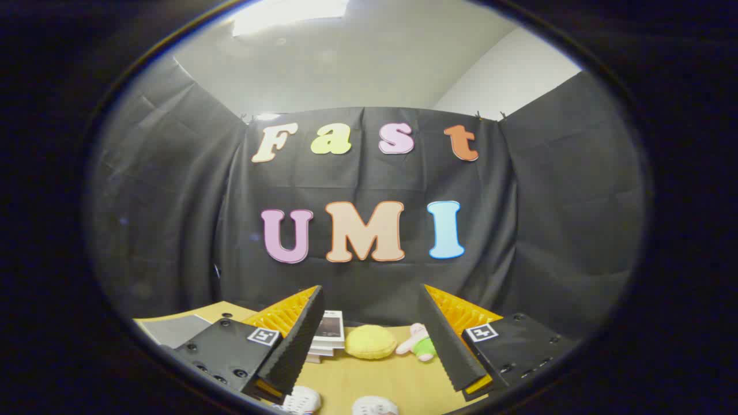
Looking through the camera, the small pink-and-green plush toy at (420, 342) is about 443 millimeters away.
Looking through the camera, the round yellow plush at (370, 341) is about 446 millimeters away.
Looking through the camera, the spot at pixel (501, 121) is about 1002 millimeters away.
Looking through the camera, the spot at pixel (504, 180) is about 901 millimeters away.
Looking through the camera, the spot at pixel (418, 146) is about 1000 millimeters away.
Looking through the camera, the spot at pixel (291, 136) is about 1046 millimeters away.
